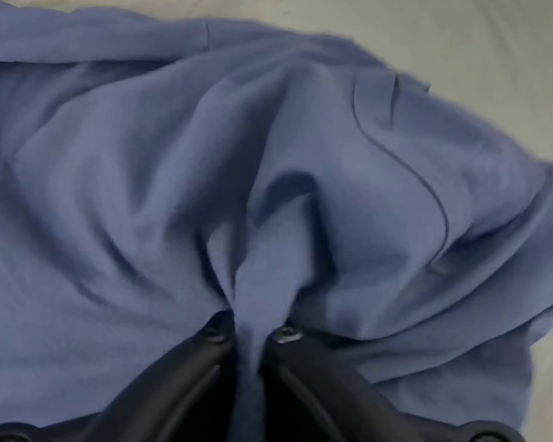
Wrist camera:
How far is the surface at (73, 292) from me, looking through this camera in millimetres? Use a full sentence. As far as I can tell, the surface at (73, 292) is 109 mm from the camera.
Tell me: the surface at (186, 5) or the surface at (175, 31), which is nearer the camera? Use a full sentence. Checking the surface at (186, 5) against the surface at (175, 31), the one with less depth is the surface at (175, 31).
Where along the depth axis is the surface at (475, 367), counting from the camera in millimetres? Use a full sentence. The range from the camera to the surface at (475, 367) is 143 mm.
Along the viewing direction, how far away is the surface at (375, 0) in millimetres? Use a full sentence. In camera coordinates, the surface at (375, 0) has a depth of 233 mm.
Does the gap between the lens and the surface at (357, 15) exceed 100 mm? Return a boolean. true
